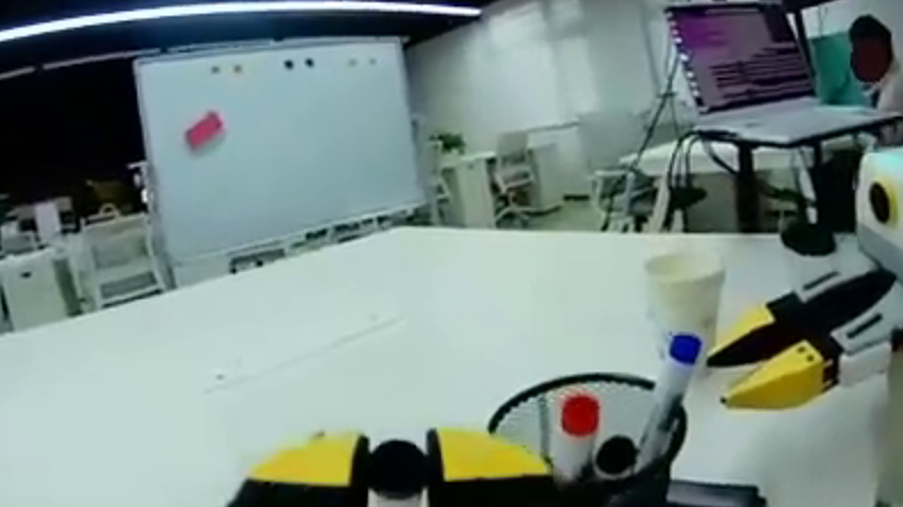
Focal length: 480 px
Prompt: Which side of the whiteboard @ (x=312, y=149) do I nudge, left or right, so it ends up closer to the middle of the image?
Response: left

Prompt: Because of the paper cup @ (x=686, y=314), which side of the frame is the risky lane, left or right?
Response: right

